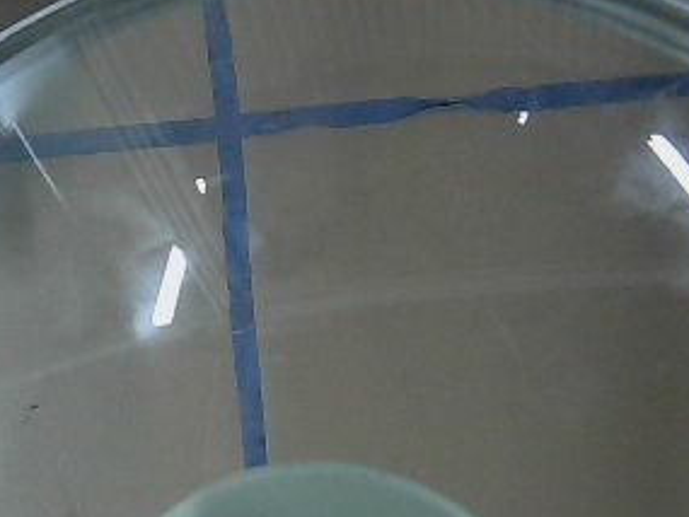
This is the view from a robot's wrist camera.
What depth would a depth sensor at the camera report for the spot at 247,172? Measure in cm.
45.4
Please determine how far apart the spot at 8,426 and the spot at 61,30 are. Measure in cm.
27.3
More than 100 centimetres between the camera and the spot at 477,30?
nope
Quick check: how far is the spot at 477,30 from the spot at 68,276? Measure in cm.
18.7
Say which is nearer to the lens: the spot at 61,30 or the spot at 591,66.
spot at 61,30
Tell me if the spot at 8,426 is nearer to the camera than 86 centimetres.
yep
